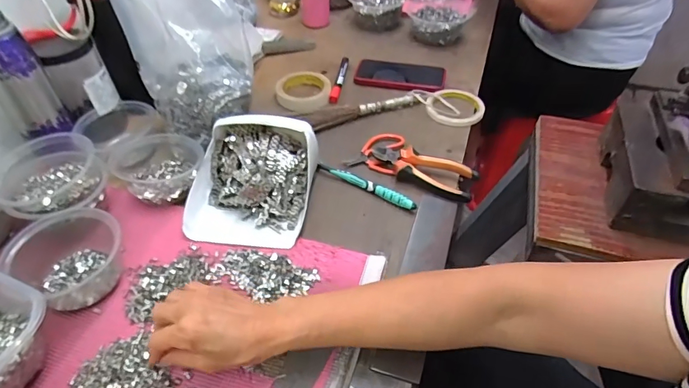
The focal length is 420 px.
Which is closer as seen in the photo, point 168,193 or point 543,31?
point 168,193

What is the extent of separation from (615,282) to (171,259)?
0.46m

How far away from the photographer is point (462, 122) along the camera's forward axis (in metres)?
0.69

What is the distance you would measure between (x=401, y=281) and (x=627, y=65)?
1.01 meters

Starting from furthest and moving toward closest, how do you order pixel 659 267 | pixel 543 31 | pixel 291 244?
pixel 543 31 > pixel 291 244 > pixel 659 267

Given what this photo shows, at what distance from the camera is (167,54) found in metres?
0.61

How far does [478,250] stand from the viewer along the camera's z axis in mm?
1055

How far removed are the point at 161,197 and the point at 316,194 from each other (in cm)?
20.6

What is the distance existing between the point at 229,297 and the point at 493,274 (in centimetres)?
24.6

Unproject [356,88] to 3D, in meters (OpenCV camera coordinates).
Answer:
(0.023, -0.198, 0.786)

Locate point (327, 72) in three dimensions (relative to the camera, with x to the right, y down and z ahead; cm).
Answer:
(-3.4, -23.9, 82.6)

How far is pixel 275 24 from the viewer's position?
99.9 cm

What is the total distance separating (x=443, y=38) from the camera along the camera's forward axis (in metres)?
0.86

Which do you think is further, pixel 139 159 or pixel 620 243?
pixel 139 159

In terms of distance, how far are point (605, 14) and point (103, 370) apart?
46.07 inches

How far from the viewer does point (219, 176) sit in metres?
0.57

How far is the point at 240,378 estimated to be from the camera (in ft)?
1.33

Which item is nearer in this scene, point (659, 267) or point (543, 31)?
point (659, 267)

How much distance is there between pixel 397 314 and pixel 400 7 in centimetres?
75.5

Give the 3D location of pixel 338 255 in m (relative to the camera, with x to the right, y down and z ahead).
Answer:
(-0.008, 0.073, 0.501)

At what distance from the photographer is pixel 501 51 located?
1158mm

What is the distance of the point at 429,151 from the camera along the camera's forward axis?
646 mm

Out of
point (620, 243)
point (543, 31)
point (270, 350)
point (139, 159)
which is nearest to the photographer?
point (270, 350)
